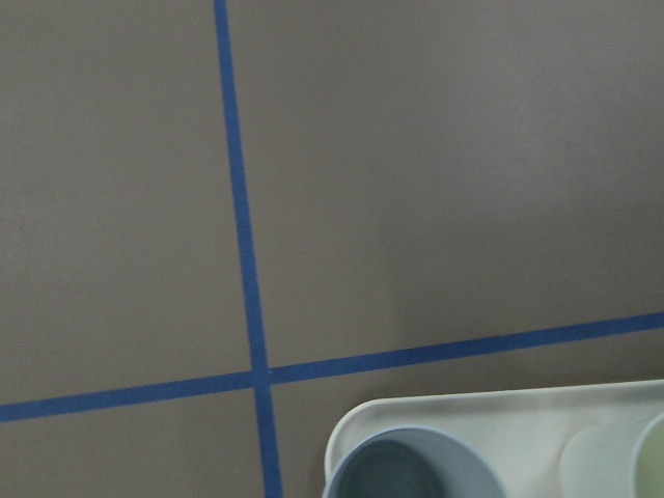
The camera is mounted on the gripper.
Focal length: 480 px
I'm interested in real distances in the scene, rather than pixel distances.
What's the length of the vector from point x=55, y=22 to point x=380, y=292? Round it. 33 cm.
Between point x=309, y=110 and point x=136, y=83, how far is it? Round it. 13 cm.
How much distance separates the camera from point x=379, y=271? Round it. 31 cm.
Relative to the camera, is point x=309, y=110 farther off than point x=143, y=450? Yes.
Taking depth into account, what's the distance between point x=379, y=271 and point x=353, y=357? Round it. 6 cm.
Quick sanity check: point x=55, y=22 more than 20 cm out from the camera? Yes.
